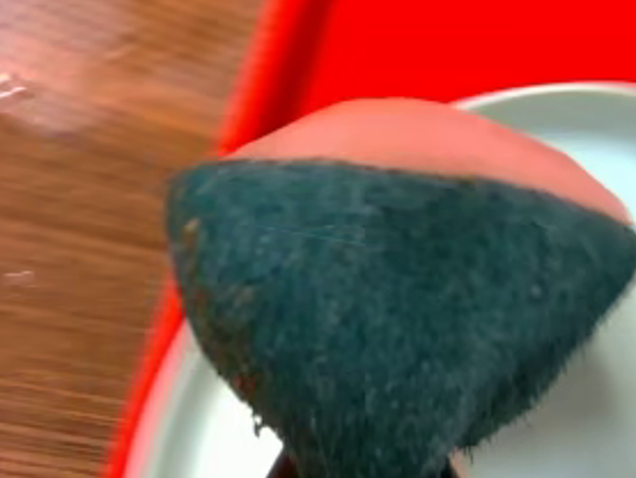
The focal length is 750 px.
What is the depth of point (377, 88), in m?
0.162
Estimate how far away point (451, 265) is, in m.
0.070
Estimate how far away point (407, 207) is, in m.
0.071
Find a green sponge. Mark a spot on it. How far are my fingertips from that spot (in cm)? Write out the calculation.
Where the fingertips would meet: pixel (359, 464), depth ≈ 9.5 cm
Green sponge: pixel (398, 293), depth ≈ 6.8 cm
Forward = object depth - fingertip depth = 6.8 - 9.5 = -2.7 cm
Right of the fingertips ≈ 0.4 cm
Down from the fingertips ≈ -2.5 cm
Straight-line distance = √(forward² + right² + down²) = √((-2.7)² + 0.4² + (-2.5)²) = 3.7 cm
